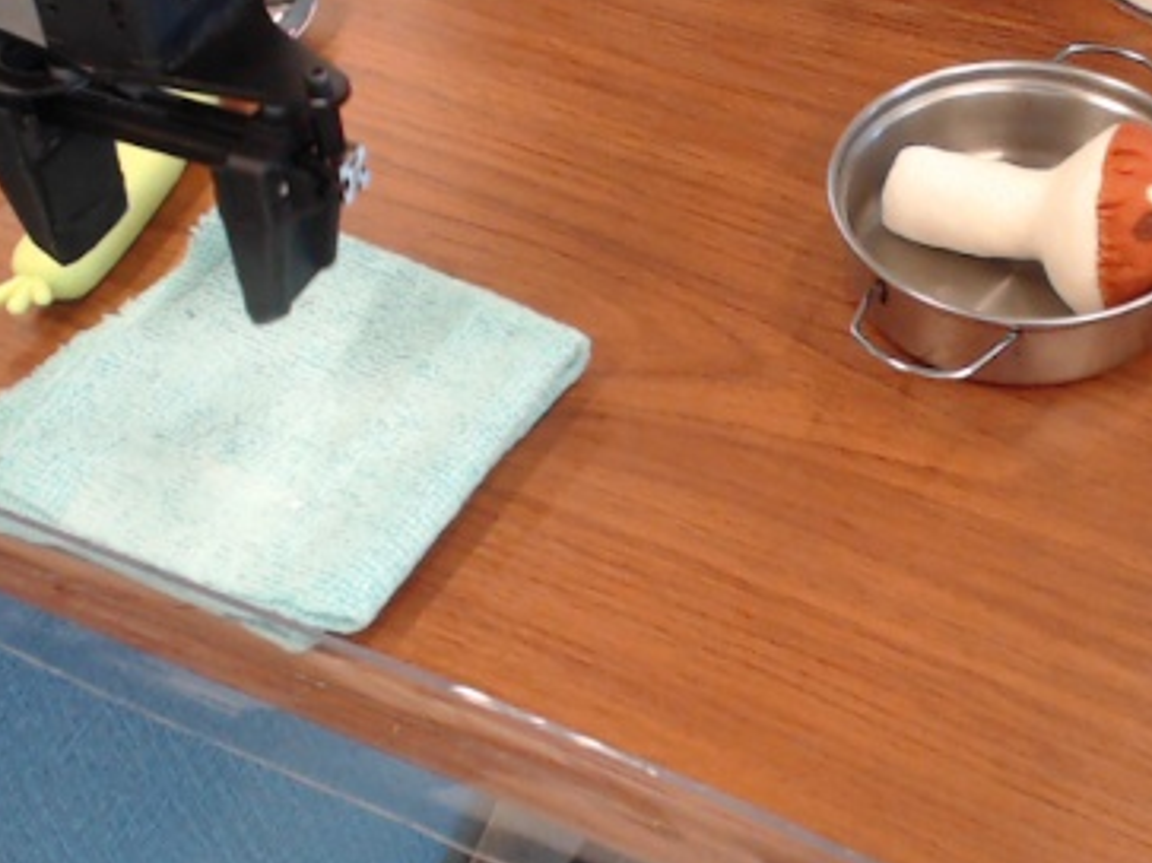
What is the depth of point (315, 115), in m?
0.402
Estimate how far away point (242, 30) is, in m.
0.418
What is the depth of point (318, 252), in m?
0.454
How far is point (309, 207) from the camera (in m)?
0.427
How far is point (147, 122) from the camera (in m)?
0.424
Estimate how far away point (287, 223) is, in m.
0.420
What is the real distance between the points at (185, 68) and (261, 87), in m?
0.018
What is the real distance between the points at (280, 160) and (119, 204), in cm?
8.5
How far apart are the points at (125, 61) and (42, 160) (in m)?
0.052
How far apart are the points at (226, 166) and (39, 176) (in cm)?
5.8
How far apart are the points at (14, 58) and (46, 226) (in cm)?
4.2
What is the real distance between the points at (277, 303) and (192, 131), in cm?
4.3
